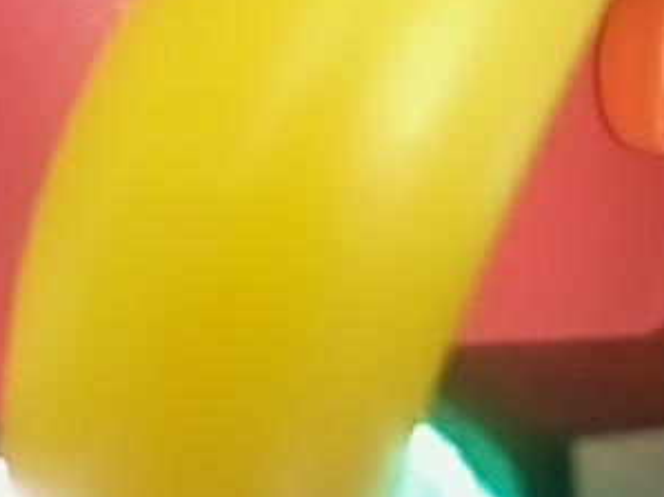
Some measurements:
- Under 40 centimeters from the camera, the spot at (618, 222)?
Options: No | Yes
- Yes
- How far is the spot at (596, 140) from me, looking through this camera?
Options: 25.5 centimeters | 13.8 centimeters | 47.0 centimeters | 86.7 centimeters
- 25.5 centimeters
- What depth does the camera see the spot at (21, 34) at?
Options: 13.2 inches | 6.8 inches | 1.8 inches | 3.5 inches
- 6.8 inches
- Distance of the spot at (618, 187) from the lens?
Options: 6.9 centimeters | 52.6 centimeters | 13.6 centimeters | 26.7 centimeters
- 26.7 centimeters
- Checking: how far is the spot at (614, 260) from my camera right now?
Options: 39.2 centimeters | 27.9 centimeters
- 27.9 centimeters
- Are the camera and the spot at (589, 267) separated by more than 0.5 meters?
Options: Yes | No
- No
